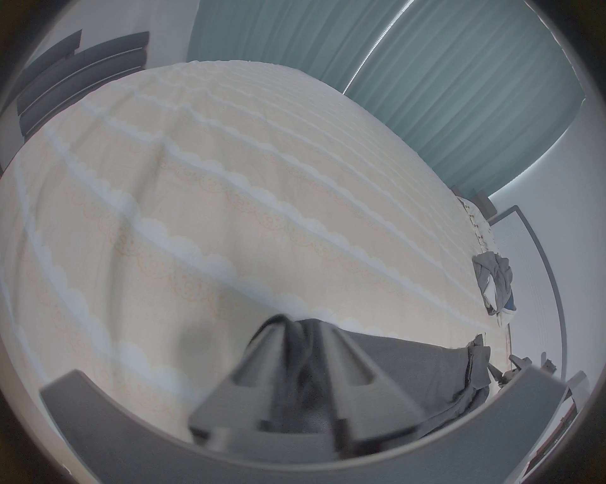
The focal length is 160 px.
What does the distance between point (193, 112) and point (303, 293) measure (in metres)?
0.263

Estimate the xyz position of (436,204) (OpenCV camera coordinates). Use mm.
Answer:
(458, -130, 454)

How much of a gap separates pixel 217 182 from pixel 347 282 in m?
0.148

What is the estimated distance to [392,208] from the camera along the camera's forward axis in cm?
25.4

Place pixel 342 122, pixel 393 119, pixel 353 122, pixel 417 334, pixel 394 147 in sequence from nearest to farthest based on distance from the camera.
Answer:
pixel 417 334, pixel 342 122, pixel 353 122, pixel 394 147, pixel 393 119

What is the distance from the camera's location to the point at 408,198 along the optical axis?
0.322 m

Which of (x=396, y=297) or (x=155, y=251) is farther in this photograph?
(x=396, y=297)

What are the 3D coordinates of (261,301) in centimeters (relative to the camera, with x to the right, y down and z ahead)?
(-2.8, 4.0, 10.6)

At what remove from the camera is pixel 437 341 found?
16.9 centimetres

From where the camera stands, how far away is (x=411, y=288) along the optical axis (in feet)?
0.611

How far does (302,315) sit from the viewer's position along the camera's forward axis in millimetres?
113

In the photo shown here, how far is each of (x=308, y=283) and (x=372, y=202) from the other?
6.70 inches

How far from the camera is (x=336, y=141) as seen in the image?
28.1 cm

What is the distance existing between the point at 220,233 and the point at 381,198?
0.244 meters

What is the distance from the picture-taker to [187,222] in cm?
10.5

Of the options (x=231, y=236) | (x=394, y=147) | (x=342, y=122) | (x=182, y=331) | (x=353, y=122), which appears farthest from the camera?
(x=394, y=147)

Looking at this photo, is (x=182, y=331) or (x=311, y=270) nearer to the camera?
(x=182, y=331)

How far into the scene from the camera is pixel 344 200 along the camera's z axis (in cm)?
20.0

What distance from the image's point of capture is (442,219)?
411 millimetres

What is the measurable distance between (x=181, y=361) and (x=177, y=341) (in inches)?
0.48

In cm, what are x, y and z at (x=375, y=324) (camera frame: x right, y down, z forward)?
(6.9, 7.8, 13.8)
